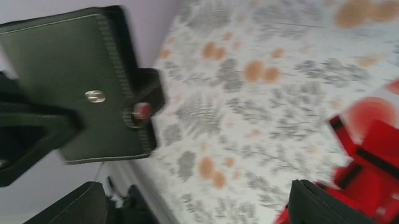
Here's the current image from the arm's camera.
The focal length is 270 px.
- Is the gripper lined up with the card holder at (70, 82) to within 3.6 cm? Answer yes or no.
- No.
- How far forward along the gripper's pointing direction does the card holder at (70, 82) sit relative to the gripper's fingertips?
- 7.7 cm.
